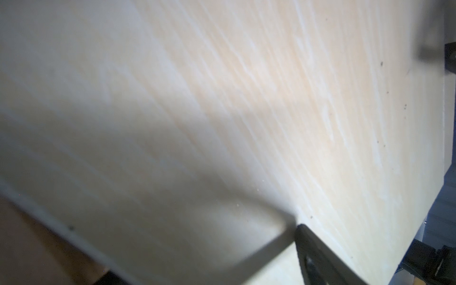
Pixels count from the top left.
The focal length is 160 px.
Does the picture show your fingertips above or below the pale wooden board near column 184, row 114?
Below
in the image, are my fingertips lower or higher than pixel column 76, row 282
Higher
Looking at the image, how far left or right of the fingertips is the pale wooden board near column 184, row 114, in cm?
Left by 1.5 centimeters
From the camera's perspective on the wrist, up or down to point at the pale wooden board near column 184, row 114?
Up
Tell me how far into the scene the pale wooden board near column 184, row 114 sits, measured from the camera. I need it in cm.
5.6 centimeters
